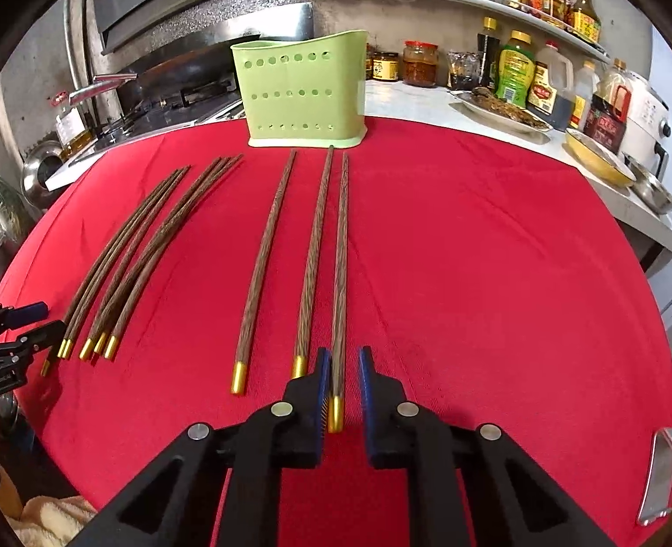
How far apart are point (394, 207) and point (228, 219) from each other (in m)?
0.13

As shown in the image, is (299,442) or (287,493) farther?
(287,493)

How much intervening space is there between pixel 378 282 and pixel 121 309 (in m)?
0.19

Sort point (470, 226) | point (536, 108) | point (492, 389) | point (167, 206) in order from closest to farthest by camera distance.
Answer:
point (492, 389) < point (470, 226) < point (167, 206) < point (536, 108)

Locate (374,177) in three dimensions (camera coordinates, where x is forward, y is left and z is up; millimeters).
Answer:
(235, -34, 88)

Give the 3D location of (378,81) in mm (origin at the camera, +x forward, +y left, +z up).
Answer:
(588, -108, 517)

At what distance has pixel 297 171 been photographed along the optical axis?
249 mm

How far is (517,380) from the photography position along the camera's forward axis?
4.53 inches

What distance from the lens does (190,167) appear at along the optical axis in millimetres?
284

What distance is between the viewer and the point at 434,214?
0.656ft

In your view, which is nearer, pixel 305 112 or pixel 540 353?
pixel 540 353

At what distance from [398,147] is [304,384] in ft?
0.89

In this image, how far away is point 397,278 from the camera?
16.2 centimetres

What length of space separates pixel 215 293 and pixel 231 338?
3.6 centimetres

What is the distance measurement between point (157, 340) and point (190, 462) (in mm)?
117

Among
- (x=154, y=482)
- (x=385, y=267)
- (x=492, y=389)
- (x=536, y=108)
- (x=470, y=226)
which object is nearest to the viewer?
(x=154, y=482)

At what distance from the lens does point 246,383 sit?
12.5 centimetres

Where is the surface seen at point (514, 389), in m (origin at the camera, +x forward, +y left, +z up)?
(0.112, -0.095, -0.061)

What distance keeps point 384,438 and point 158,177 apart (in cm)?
36.9

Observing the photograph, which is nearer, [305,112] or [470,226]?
[470,226]

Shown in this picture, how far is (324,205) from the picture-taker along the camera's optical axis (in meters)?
0.21

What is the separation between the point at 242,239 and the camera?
191 millimetres

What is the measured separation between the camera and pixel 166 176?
0.28 m
